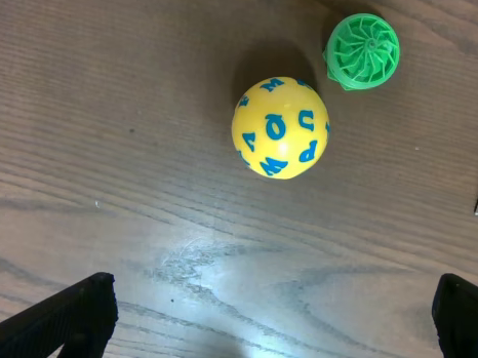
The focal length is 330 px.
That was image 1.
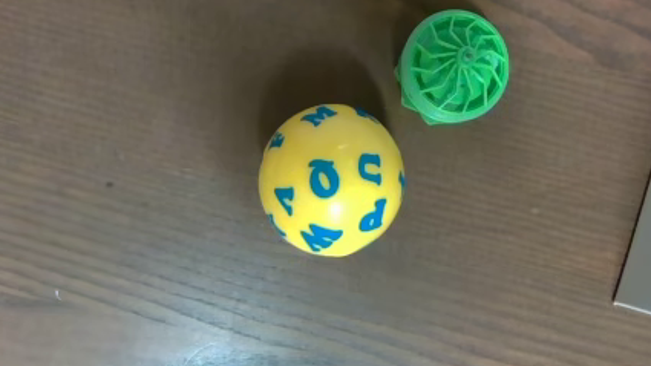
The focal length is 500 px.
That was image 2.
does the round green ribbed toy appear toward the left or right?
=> right
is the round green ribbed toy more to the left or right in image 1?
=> right
